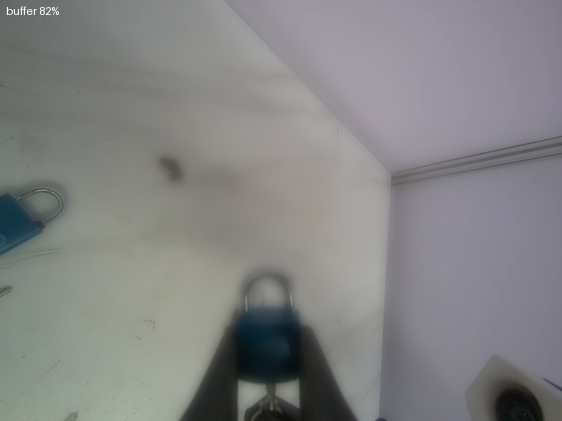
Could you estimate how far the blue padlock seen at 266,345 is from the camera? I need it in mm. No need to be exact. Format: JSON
{"value_mm": 83}
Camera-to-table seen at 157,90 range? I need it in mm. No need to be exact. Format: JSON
{"value_mm": 282}
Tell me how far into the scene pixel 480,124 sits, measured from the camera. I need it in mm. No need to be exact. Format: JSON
{"value_mm": 532}
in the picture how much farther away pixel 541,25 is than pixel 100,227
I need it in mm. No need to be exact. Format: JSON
{"value_mm": 121}
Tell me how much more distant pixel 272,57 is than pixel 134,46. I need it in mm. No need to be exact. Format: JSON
{"value_mm": 153}
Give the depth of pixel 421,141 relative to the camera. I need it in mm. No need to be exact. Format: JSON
{"value_mm": 611}
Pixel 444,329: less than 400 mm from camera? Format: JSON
{"value": false}
